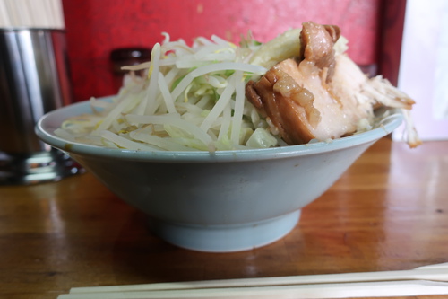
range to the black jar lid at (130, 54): 62 cm
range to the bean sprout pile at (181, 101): 29 cm
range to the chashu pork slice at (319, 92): 28 cm
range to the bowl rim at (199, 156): 22 cm
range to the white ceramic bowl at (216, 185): 25 cm
